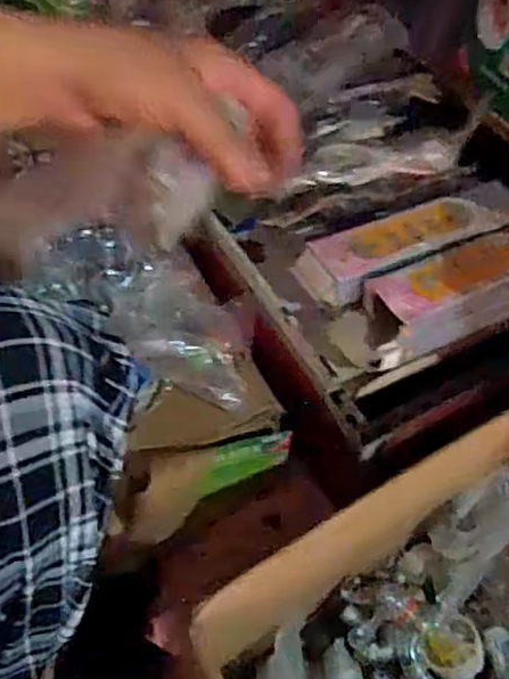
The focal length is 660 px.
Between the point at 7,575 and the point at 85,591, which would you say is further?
the point at 85,591

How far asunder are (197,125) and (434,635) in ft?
1.592

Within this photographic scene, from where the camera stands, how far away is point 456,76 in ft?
2.132

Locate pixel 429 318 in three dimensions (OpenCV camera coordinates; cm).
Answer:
(15.0, -1.6, 54.8)

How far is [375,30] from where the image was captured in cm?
65.4

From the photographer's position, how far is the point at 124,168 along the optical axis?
350 millimetres

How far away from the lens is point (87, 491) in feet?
1.207

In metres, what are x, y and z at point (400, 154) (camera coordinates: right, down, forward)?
(0.140, -0.171, 0.627)

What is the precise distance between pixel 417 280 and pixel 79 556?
348mm

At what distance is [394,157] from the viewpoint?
2.063 ft

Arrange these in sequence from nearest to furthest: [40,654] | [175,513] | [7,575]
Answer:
[7,575] → [40,654] → [175,513]

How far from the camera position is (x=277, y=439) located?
1.870ft

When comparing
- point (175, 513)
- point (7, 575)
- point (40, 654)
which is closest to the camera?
point (7, 575)

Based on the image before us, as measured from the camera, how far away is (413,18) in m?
0.651

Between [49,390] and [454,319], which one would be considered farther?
[454,319]

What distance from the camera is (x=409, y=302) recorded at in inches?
21.48

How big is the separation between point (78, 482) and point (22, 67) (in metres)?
0.205

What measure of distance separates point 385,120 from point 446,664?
1.700 feet

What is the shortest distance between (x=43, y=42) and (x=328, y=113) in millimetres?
371

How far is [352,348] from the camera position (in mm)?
551

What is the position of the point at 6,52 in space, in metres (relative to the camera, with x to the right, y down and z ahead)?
(-0.109, -0.126, 0.321)

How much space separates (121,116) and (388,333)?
0.279 m

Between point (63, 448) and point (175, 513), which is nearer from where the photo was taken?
point (63, 448)
